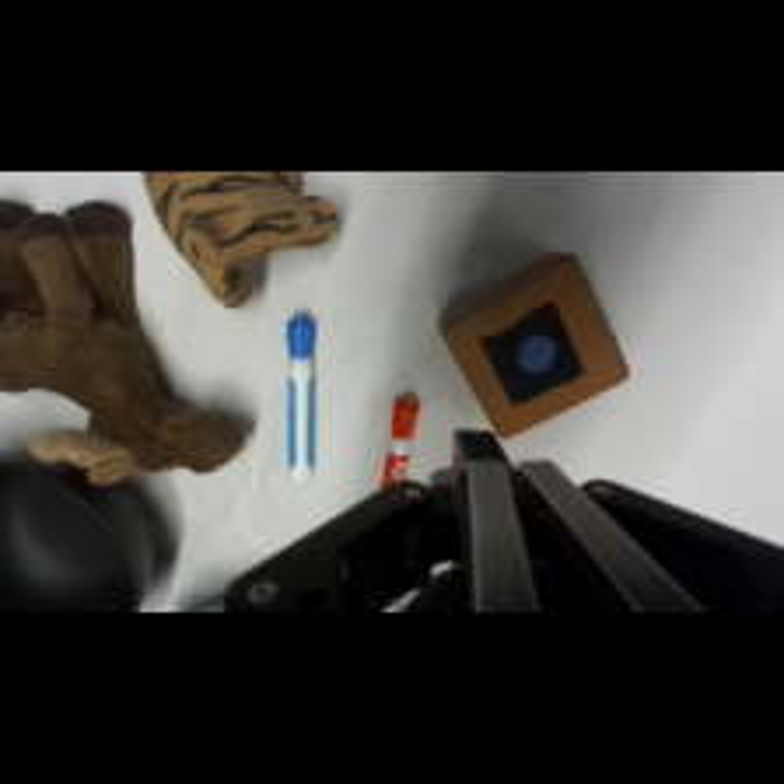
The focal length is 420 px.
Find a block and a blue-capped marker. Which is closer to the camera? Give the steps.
Block: pixel (533, 348), depth ≈ 25.5 cm
Blue-capped marker: pixel (299, 327), depth ≈ 28.3 cm
Comparison: 25.5 < 28.3
Closer: block
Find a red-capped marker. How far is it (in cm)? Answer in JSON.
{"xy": [407, 411], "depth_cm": 29.6}
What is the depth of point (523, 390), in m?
0.263
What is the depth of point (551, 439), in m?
0.311
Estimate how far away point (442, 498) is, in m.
0.117
